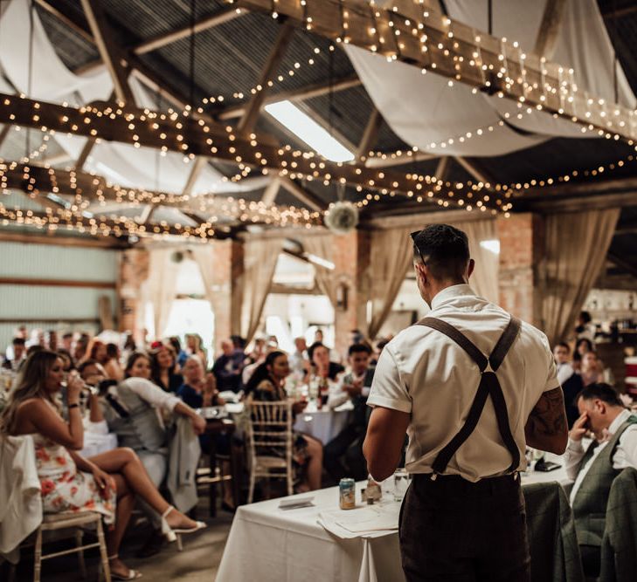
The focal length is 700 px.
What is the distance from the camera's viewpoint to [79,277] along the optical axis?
15.8m

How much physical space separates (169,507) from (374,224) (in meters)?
7.91

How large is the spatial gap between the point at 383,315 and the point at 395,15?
27.3 ft

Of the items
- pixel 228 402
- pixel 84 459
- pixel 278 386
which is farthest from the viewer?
pixel 228 402

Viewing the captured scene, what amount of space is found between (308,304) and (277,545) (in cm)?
1491

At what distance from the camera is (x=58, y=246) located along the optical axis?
1539cm

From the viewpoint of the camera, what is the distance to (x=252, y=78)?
358 inches

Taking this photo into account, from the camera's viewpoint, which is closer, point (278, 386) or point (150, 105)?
point (278, 386)

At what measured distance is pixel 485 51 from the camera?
4176 mm

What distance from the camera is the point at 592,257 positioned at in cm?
929

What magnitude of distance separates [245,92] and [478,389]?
8370 millimetres

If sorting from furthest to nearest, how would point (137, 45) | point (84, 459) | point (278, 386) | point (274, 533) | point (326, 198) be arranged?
point (326, 198), point (137, 45), point (278, 386), point (84, 459), point (274, 533)

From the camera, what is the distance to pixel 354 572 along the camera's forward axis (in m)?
2.46

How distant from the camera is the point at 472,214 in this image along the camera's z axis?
34.5 ft

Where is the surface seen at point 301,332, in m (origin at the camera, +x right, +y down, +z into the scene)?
(-0.44, 1.06, 17.59)

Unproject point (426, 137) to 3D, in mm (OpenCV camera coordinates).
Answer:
(1147, -1628, 7383)

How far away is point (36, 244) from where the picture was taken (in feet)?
49.1

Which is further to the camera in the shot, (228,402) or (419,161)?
(419,161)

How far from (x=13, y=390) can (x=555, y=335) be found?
7374mm

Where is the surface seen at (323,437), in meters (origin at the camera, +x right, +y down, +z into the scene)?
(0.05, 1.31, 6.23)

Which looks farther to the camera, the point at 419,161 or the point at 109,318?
the point at 109,318

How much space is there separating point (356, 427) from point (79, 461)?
2537mm

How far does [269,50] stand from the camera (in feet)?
27.5
